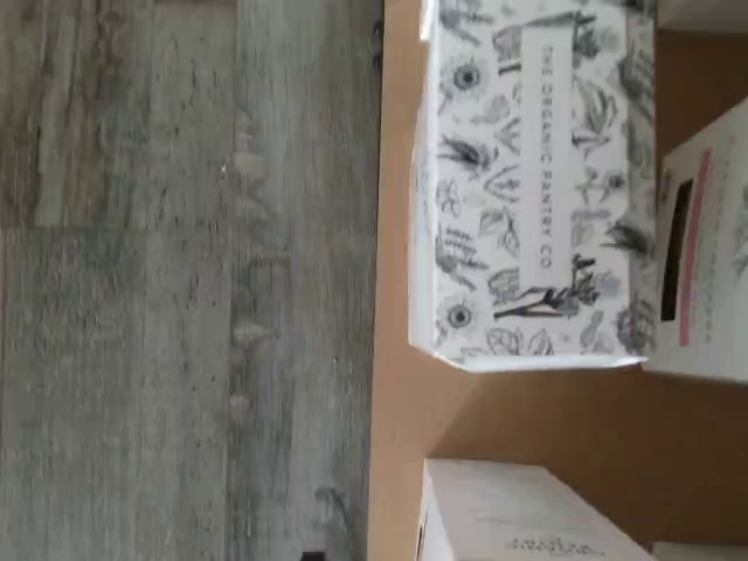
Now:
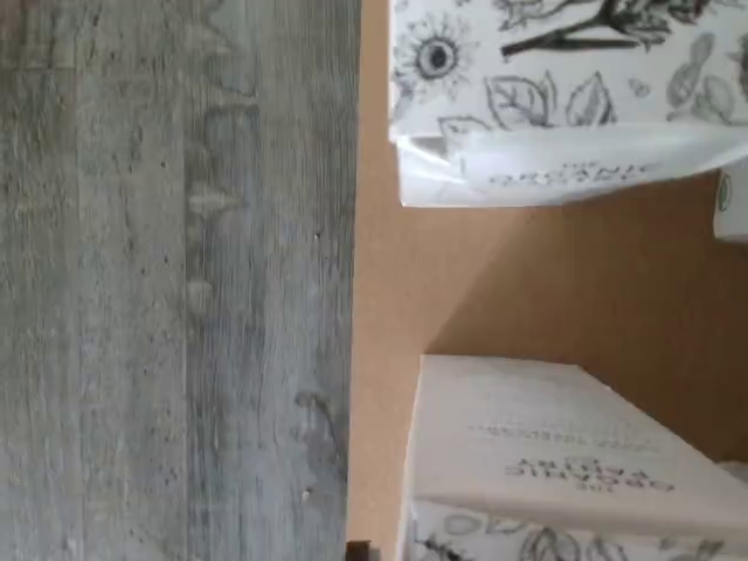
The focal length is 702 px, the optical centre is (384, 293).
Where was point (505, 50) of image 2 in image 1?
[495, 315]
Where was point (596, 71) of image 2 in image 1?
[543, 328]
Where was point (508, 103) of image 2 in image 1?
[498, 342]
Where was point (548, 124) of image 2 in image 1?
[519, 353]
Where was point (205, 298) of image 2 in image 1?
[243, 410]
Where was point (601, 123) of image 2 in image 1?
[546, 354]
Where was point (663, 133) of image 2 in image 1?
[579, 359]
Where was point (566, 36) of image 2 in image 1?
[526, 310]
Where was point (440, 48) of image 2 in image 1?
[461, 312]
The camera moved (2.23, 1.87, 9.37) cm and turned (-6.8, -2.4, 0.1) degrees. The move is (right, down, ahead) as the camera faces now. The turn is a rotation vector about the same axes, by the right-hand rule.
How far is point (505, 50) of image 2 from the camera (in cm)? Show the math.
Match in image 1: (495, 315)
Lens distortion: small
Without the rotation = (495, 315) rotated by (6.8, 2.4, -0.1) degrees = (526, 231)
Parallax in y = 231 - 50 = 181 px
Pixels from centre = 231 - 293 = -62 px
Depth = (focal length * move down - pixels from centre * move ahead) / parallax = (702 * 1.87 - (-62) * 9.37) / 181 = (1312.74 - (-580.94)) / 181 = 1893.68 / 181 = 10.5 cm
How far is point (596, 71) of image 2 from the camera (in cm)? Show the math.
Match in image 1: (543, 328)
Lens distortion: small
Without the rotation = (543, 328) rotated by (6.8, 2.4, -0.1) degrees = (574, 244)
Parallax in y = 244 - 71 = 173 px
Pixels from centre = 244 - 293 = -49 px
Depth = (focal length * move down - pixels from centre * move ahead) / parallax = (702 * 1.87 - (-49) * 9.37) / 173 = (1312.74 - (-459.13)) / 173 = 1771.87 / 173 = 10.2 cm
